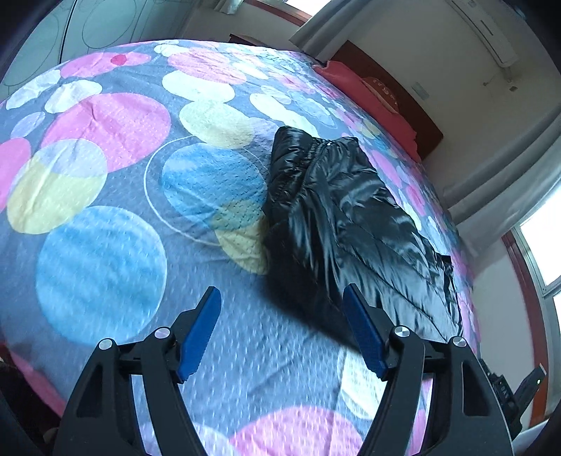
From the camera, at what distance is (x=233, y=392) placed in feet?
0.373

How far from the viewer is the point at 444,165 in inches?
52.24

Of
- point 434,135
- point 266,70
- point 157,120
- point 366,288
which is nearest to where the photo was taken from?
point 366,288

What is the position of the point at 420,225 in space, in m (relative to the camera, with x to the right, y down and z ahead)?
(0.425, -0.031, 0.562)

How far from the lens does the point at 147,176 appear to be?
0.155 m

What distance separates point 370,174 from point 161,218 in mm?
258

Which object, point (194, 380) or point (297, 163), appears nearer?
point (194, 380)

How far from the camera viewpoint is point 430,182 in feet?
4.307

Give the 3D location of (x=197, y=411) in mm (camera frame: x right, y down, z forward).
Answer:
(-54, 112, 94)

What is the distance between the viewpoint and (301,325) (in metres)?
0.172

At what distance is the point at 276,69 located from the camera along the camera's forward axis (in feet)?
1.884

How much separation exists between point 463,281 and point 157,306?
993mm

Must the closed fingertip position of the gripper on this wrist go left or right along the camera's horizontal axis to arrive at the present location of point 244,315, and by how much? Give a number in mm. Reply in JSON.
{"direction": "left", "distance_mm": 28}

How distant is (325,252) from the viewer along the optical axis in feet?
0.490

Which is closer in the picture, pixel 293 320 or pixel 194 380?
pixel 194 380

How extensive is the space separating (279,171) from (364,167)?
13.8 centimetres

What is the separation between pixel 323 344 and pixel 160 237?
0.533 ft

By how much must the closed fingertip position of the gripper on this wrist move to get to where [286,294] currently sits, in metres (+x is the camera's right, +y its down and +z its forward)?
(0.004, 0.016, 0.049)

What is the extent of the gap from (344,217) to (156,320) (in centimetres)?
17.7

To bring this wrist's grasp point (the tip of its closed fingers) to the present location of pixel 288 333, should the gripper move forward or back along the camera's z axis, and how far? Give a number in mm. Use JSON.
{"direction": "forward", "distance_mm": 31}

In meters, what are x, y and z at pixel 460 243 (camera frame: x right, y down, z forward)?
(0.939, 0.047, 0.845)

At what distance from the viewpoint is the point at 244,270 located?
0.558 ft

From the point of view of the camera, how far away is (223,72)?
1.091 feet

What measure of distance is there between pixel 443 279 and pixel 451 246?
23.75 inches

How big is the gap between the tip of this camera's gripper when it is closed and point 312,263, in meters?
0.030

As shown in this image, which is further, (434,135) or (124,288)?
(434,135)

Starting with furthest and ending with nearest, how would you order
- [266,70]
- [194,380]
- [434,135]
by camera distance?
1. [434,135]
2. [266,70]
3. [194,380]
